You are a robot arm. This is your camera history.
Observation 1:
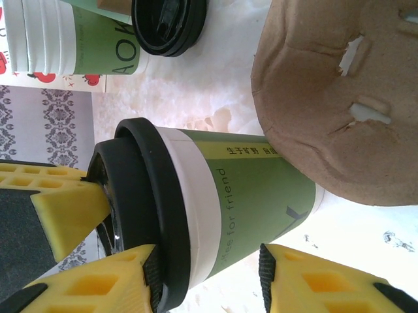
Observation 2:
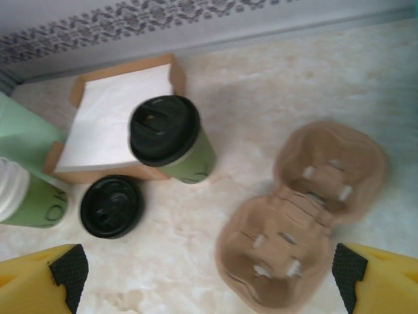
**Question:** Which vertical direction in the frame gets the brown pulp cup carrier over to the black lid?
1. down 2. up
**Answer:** 2.

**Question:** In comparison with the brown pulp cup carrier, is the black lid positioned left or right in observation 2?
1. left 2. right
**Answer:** 1.

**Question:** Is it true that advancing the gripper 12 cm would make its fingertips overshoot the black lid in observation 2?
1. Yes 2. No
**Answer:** 2.

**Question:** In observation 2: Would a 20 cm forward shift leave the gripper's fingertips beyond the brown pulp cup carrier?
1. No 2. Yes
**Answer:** 2.

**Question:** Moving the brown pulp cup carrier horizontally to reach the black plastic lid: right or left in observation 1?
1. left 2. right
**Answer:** 1.

